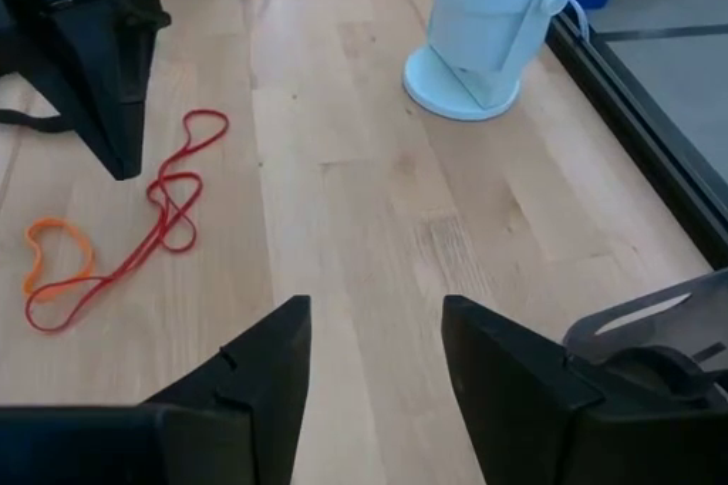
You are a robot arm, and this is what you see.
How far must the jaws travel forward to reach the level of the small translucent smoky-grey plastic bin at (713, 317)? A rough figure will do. Estimated 12 centimeters.
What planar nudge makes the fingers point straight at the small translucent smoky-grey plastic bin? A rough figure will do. I'd say 20 centimeters right and 7 centimeters down.
